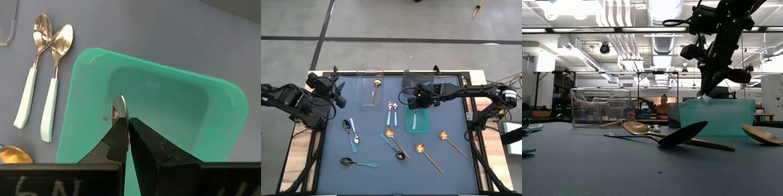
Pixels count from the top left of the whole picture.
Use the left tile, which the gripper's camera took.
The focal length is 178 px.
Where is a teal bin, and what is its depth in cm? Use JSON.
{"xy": [224, 103], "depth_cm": 16.8}
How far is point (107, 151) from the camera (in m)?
0.07
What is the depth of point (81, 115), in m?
0.19
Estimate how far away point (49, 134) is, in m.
0.24
